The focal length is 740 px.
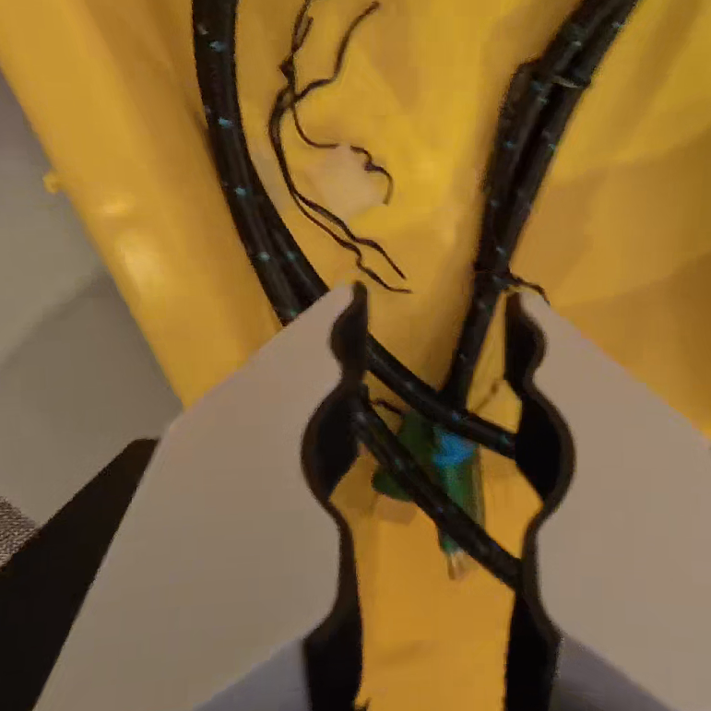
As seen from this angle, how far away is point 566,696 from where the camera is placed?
0.069 m

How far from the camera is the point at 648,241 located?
0.604 feet

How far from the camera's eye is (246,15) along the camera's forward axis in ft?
0.516

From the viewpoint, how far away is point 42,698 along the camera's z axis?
0.222 feet

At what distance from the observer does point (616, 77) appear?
164mm

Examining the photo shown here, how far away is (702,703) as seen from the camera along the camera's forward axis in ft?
0.199
